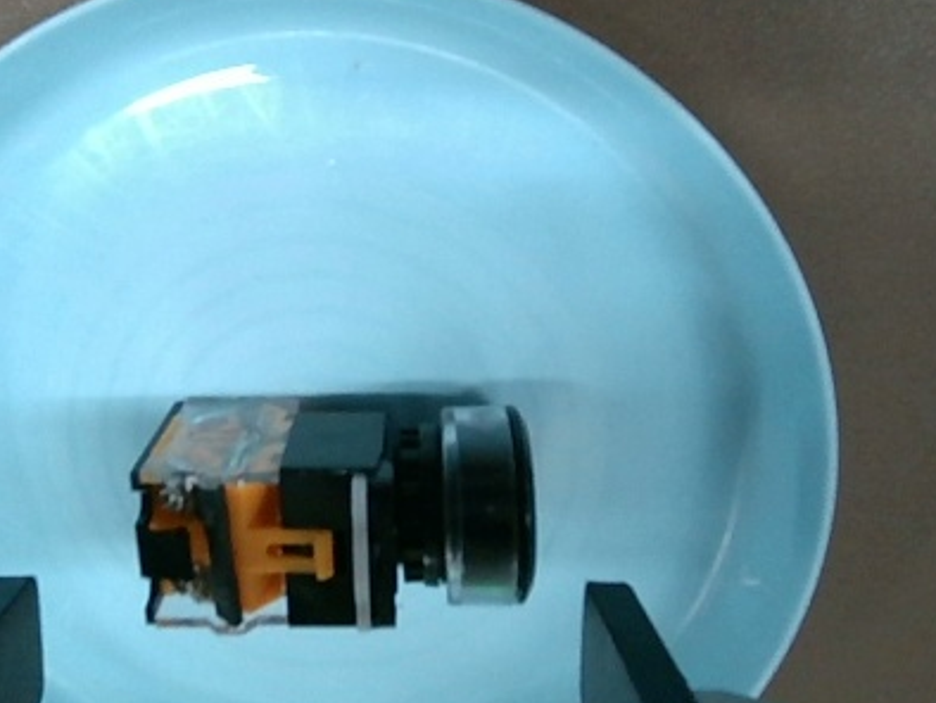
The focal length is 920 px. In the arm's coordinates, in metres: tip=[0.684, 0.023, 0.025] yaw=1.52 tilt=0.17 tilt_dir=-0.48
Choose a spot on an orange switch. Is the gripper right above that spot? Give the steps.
Orange switch: pixel (326, 523)
Spot straight below the gripper: (328, 552)
Error right in the image: about 0.005 m
Error up in the image: about 0.026 m
Image right, in the arm's axes = (cos(yaw), sin(yaw)) = (cos(1.52), sin(1.52)) = (0.051, 0.999)
Image up, in the arm's axes = (-sin(yaw), cos(yaw)) = (-0.999, 0.051)
Move = error right * image right + error up * image up = 0.005 * (0.051, 0.999) + 0.026 * (-0.999, 0.051) = (-0.026, 0.006) m
Target = tip + move = (0.684, 0.023) + (-0.026, 0.006) = (0.658, 0.029) m
Length of the move = sqrt((-0.026)^2 + 0.006^2) = 0.027 m
Lined up (within 0.02 m)? 0.027 >= 0.02, so no
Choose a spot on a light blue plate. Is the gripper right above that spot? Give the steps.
Light blue plate: pixel (314, 157)
Spot straight below the gripper: (328, 552)
Error right in the image: about 0.001 m
Error up in the image: about 0.082 m
Image right, in the arm's axes = (cos(yaw), sin(yaw)) = (cos(1.52), sin(1.52)) = (0.051, 0.999)
Image up, in the arm's axes = (-sin(yaw), cos(yaw)) = (-0.999, 0.051)
Move = error right * image right + error up * image up = 0.001 * (0.051, 0.999) + 0.082 * (-0.999, 0.051) = (-0.082, 0.005) m
Target = tip + move = (0.684, 0.023) + (-0.082, 0.005) = (0.602, 0.028) m
Length of the move = sqrt((-0.082)^2 + 0.005^2) = 0.082 m
Lined up (within 0.02 m)? 0.082 >= 0.02, so no
